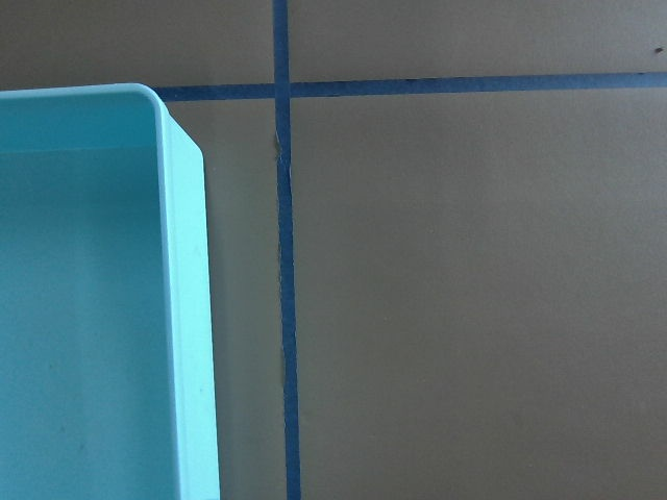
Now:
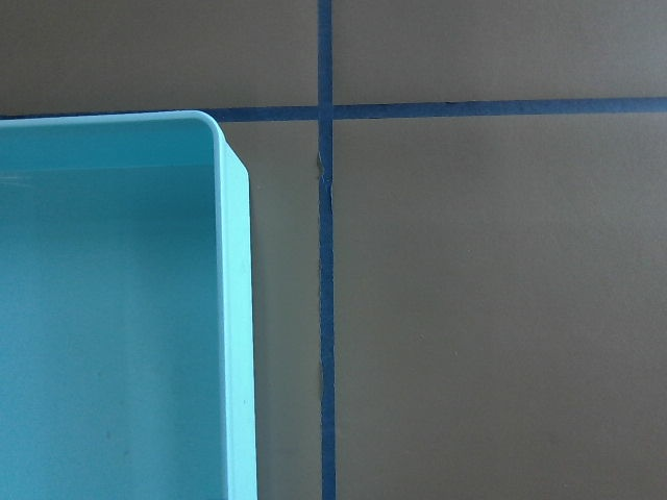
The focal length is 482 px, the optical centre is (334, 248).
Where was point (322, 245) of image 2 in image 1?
[281, 228]
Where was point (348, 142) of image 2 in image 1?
[306, 121]
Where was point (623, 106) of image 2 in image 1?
[583, 83]
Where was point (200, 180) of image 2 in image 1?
[152, 162]
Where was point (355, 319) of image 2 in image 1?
[317, 303]
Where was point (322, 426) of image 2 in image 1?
[285, 413]
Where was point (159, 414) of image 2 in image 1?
[116, 405]
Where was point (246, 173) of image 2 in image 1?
[200, 154]
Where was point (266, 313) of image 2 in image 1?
[224, 298]
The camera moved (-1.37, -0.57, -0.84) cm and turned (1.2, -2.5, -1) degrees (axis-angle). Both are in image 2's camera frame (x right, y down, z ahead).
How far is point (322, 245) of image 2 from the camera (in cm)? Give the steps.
Same point in image 1: (281, 228)
Lens distortion: small
Corrected for the turn = (281, 228) rotated by (-1.2, 2.5, 1) degrees = (302, 237)
Parallax in x = 302 - 322 = -20 px
Pixels from centre = 302 - 334 = -32 px
Depth = (focal length * move right - pixels from centre * move ahead) / parallax = (482 * (-1.37) - (-32) * (-0.84)) / (-20) = (-660.34 - 26.88) / (-20) = -687.22 / (-20) = 34.4 cm
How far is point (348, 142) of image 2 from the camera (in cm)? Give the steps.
Same point in image 1: (306, 121)
Lens distortion: small
Corrected for the turn = (306, 121) rotated by (-1.2, 2.5, 1) degrees = (329, 132)
Parallax in x = 329 - 348 = -19 px
Pixels from centre = 329 - 334 = -5 px
Depth = (focal length * move right - pixels from centre * move ahead) / parallax = (482 * (-1.37) - (-5) * (-0.84)) / (-19) = (-660.34 - 4.2) / (-19) = -664.54 / (-19) = 35.0 cm
